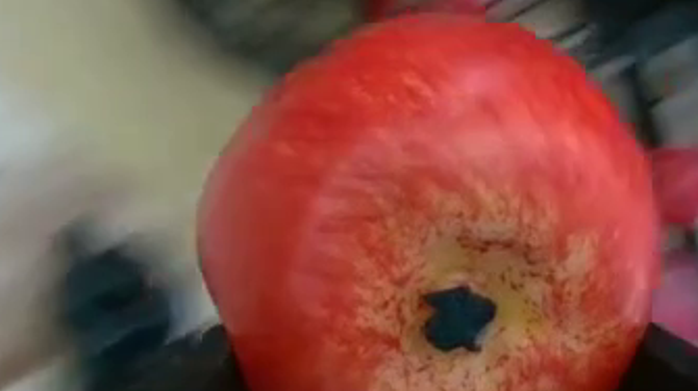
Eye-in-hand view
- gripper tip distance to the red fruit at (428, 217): 3.4 cm
